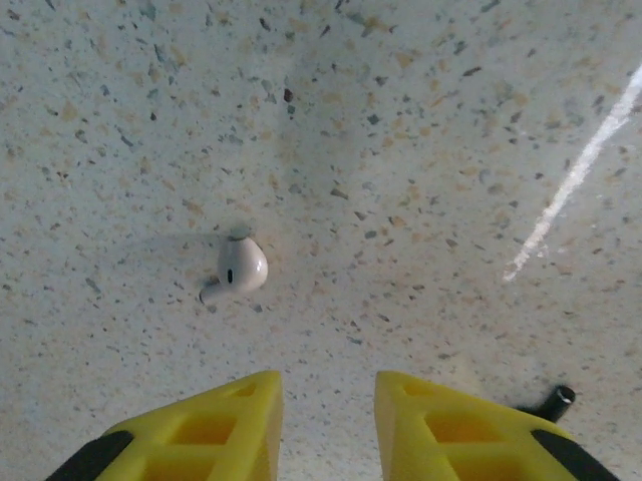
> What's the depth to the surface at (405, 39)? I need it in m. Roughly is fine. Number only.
0.08
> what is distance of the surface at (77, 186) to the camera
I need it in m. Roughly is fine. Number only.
0.11
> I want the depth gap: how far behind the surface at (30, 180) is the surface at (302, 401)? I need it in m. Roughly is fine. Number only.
0.06
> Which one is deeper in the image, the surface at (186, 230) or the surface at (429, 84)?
surface at (186, 230)
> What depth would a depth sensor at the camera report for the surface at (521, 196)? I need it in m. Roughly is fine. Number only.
0.10
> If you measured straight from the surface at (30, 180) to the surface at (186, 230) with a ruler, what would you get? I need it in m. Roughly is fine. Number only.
0.05
